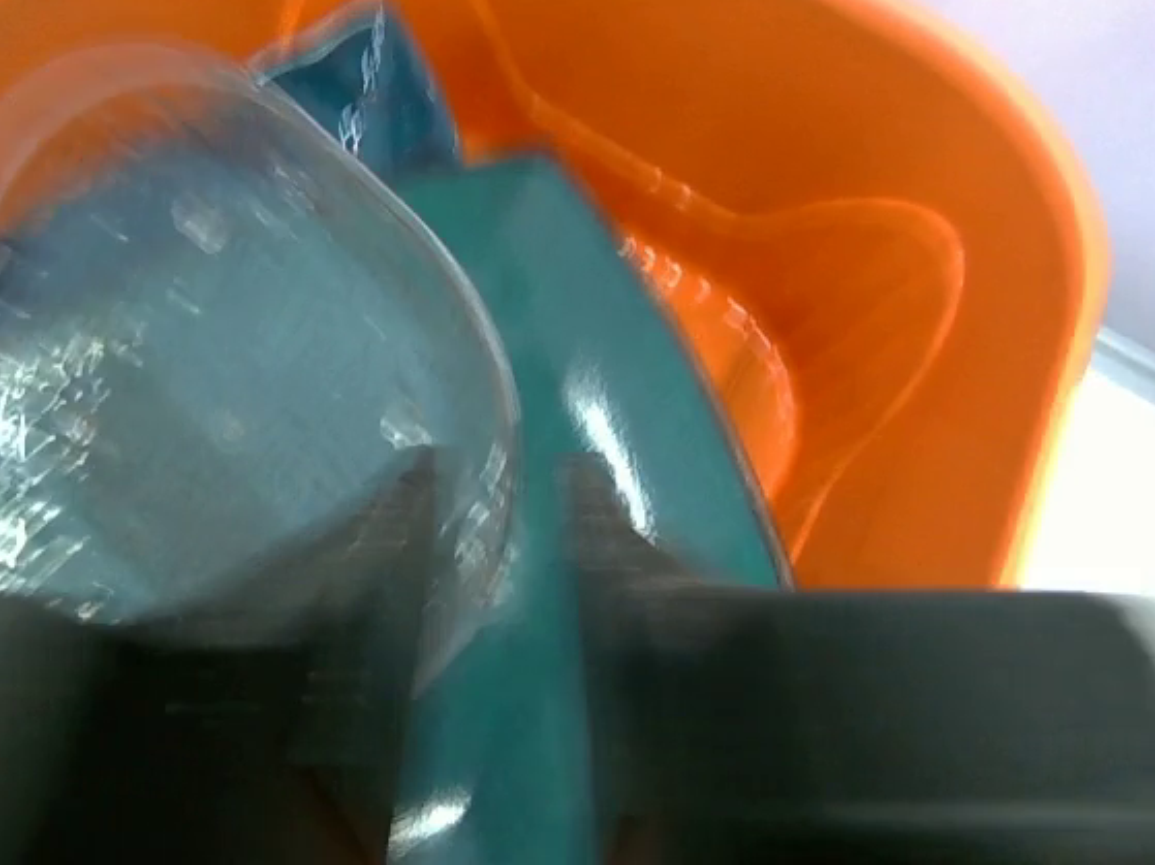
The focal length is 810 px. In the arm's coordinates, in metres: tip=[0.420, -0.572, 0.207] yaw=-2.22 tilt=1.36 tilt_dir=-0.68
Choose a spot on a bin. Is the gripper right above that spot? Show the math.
Bin: pixel (860, 219)
Where the gripper would land: (483, 522)
Error right in the image ≈ 0.126 m
Error up in the image ≈ 0.120 m
Image right, in the arm's axes = (cos(yaw), sin(yaw)) = (cos(-2.22), sin(-2.22)) = (-0.605, -0.797)
Image up, in the arm's axes = (-sin(yaw), cos(yaw)) = (0.797, -0.605)
Move = error right × image right + error up × image up = 0.126 × (-0.605, -0.797) + 0.120 × (0.797, -0.605) = (0.019, -0.173) m
New position = tip + move = (0.420, -0.572) + (0.019, -0.173) = (0.439, -0.745) m
Length of the move = √(0.019² + (-0.173)²) = 0.174 m
Lined up (within 0.02 m)? 0.174 ≥ 0.02, so no
